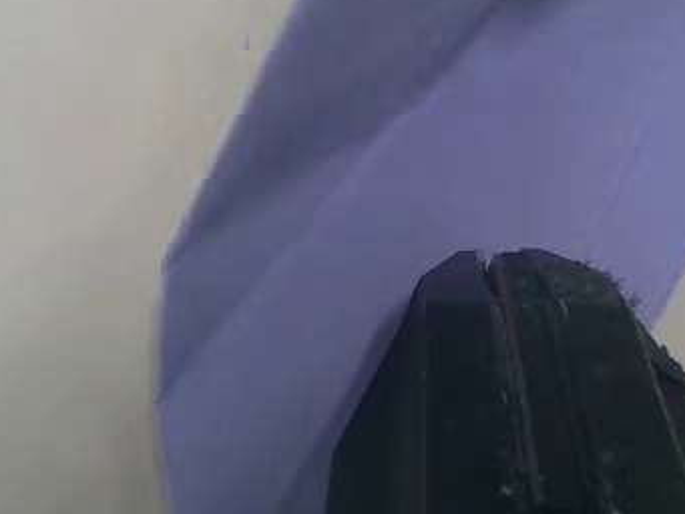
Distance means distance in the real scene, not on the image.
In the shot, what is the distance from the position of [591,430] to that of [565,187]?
0.052 metres

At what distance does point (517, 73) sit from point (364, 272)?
0.127 feet

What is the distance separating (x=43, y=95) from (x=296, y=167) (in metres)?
0.038

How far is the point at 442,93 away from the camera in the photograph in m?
0.109

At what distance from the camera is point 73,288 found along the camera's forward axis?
10.0 centimetres

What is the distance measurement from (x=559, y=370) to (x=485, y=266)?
2.0 centimetres

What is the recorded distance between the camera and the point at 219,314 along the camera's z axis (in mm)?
94

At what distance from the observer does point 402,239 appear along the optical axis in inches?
3.91

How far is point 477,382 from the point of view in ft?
0.212

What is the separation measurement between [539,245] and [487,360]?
0.039 meters

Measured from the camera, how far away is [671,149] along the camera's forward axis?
0.354 ft

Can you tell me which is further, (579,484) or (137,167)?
(137,167)

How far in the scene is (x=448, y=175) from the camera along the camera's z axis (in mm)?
104

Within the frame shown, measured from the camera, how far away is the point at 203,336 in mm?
94

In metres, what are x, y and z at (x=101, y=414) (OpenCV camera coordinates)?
(-0.026, 0.017, 0.093)

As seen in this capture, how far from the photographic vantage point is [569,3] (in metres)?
0.116

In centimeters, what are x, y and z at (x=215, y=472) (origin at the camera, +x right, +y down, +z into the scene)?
(-1.3, 2.3, 8.8)

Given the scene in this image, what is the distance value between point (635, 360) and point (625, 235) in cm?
4.1

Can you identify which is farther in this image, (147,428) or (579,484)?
(147,428)

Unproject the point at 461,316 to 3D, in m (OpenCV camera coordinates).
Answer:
(0.011, 0.005, 0.072)
